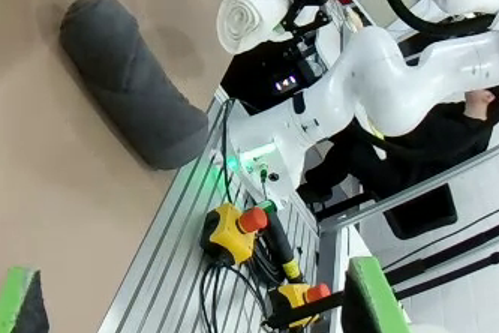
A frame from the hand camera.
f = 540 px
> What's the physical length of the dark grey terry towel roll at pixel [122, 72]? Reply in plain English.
The length of the dark grey terry towel roll at pixel [122, 72] is about 20.8 cm.
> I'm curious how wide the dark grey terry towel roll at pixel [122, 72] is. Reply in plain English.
The dark grey terry towel roll at pixel [122, 72] has a width of 7.5 cm.
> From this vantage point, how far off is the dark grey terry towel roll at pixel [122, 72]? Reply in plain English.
Along the camera's viewing axis, the dark grey terry towel roll at pixel [122, 72] is 55.1 cm out.
